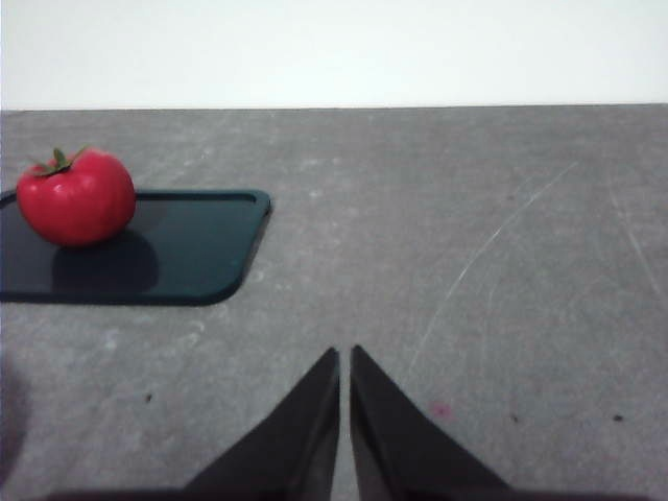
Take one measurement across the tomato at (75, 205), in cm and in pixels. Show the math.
Real size ≈ 7.2 cm
Edge pixels: (74, 154), (77, 246)
Size in pixels = √((77 − 74)² + (246 − 154)²) = 92 px
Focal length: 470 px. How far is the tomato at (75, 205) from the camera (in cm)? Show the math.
Depth = focal length × real size / size in pixels = 470 × 7.2 / 92 = 36.8 cm
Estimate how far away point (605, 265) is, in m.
0.350
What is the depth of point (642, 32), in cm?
61.4
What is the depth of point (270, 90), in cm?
67.9
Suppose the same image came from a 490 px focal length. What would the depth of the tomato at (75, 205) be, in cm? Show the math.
Depth = focal length × real size / size in pixels = 490 × 7.2 / 92 = 38.3 cm
